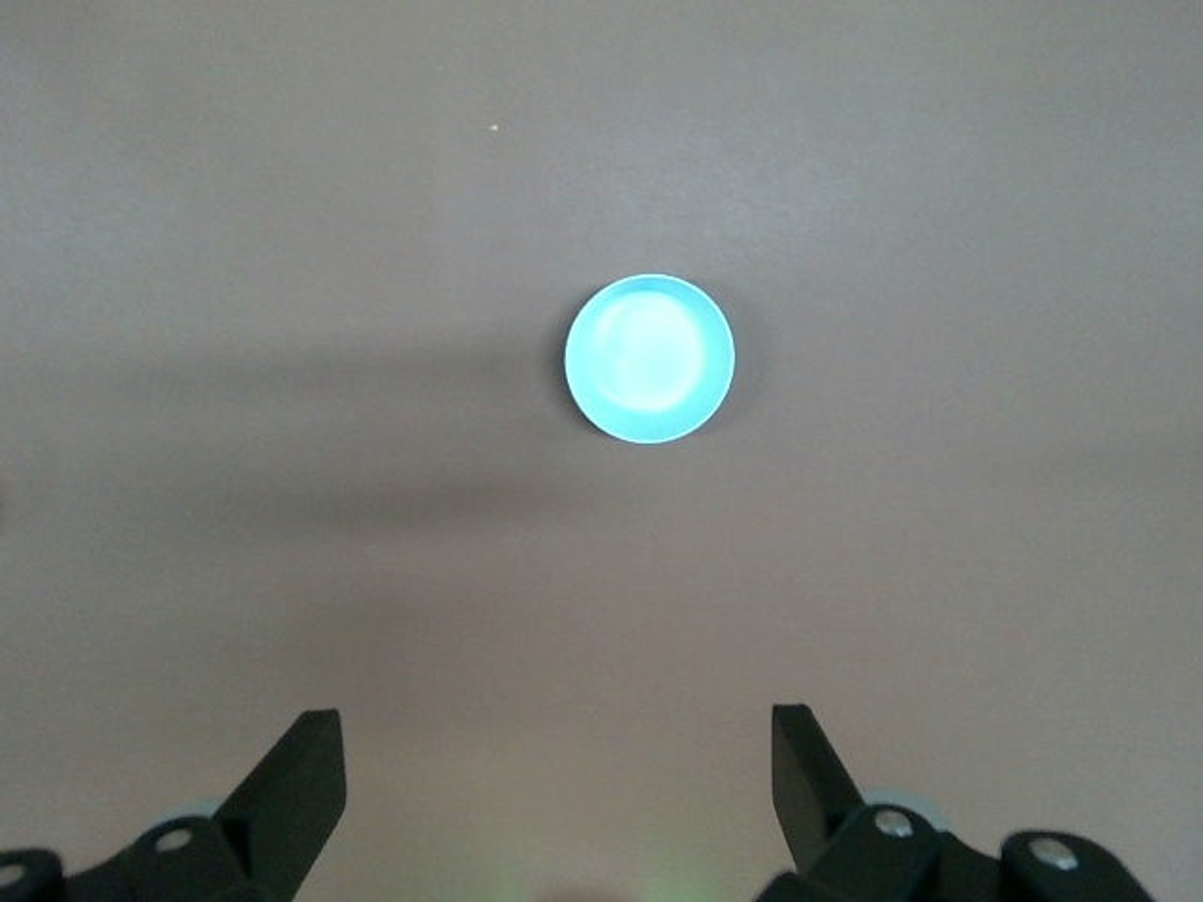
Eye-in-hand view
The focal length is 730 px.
The real width of the blue bowl at (649, 356) is roughly 12.3 centimetres.
